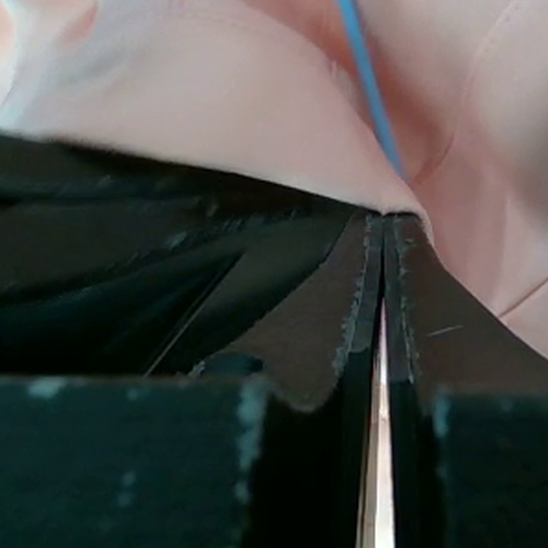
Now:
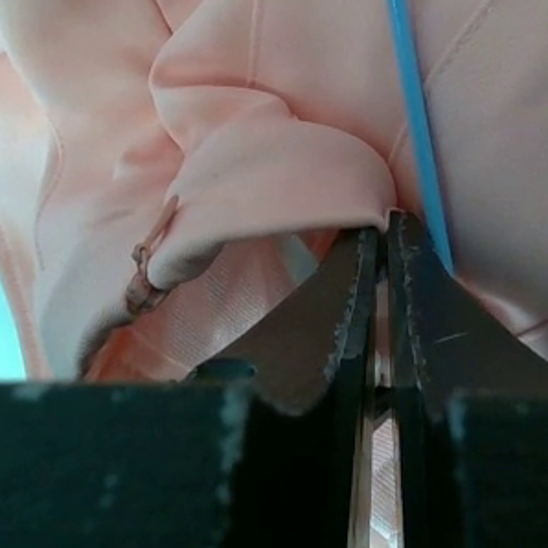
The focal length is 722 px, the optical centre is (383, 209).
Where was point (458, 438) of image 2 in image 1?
on the gripper
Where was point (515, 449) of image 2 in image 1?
on the gripper
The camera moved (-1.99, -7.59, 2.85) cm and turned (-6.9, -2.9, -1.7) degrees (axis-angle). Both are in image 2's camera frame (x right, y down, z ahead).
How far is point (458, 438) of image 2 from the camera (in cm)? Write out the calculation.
Same point in image 1: it moves with the camera, so can't triangulate
Depth by eye ≈ 3.4 cm
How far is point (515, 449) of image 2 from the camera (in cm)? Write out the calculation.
Same point in image 1: it moves with the camera, so can't triangulate
Depth by eye ≈ 3.4 cm
